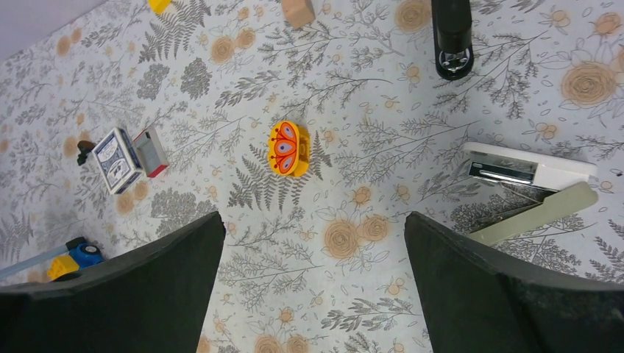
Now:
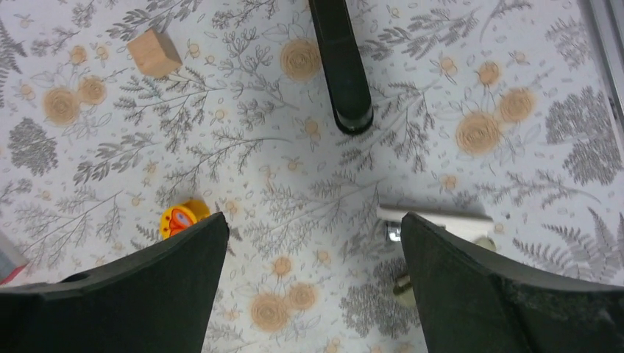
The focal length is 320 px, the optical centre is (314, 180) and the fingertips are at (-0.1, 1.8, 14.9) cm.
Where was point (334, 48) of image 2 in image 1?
out of view
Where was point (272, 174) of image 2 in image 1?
[370, 110]
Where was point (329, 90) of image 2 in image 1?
[434, 37]
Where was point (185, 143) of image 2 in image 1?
[303, 79]
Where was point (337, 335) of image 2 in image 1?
[402, 275]
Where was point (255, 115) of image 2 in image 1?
[365, 59]
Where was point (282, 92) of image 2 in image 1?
[391, 41]
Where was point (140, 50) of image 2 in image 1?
[288, 1]
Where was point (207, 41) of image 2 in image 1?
[338, 1]
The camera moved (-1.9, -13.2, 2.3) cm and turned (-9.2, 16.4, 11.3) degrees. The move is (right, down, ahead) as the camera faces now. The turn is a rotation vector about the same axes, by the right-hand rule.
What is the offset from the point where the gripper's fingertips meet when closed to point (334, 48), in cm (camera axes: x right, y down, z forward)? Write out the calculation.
Match in image 1: out of view, so can't triangulate
Depth: about 24.3 cm
Right of the camera = (x - centre x) * depth / focal length = (334 - 314) * 24.3 / 320 = 1.5 cm
Down from the camera = (y - centre y) * depth / focal length = (48 - 180) * 24.3 / 320 = -10.0 cm
From the fingertips = (right, down, depth) - fingertips = (1.5, -10.0, 24.3) - (-0.1, 1.8, 14.9) = (1.6, -11.8, 9.4) cm
Between the fingers? no
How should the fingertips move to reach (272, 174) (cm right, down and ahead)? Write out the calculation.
Match in image 1: (370, 110)
Lens distortion: small
Without the rotation = (370, 110) rotated by (9.2, -16.4, -11.3) degrees = (258, 53)
Parallax in y = 53 - 174 = -121 px
Pixels from centre = 53 - 180 = -127 px
Depth = (focal length * move down - pixels from centre * move ahead) / parallax = (320 * (-13.2) - (-127) * 2.3) / (-121) = (-4224 - (-292.1)) / (-121) = -3931.9 / (-121) = 32.5 cm
Right of the camera = (x - centre x) * depth / focal length = (272 - 314) * 32.5 / 320 = -4.3 cm
Down from the camera = (y - centre y) * depth / focal length = (174 - 180) * 32.5 / 320 = -0.6 cm
From the fingertips = (right, down, depth) - fingertips = (-4.3, -0.6, 32.5) - (-0.1, 1.8, 14.9) = (-4.2, -2.4, 17.6) cm
Between the fingers? no
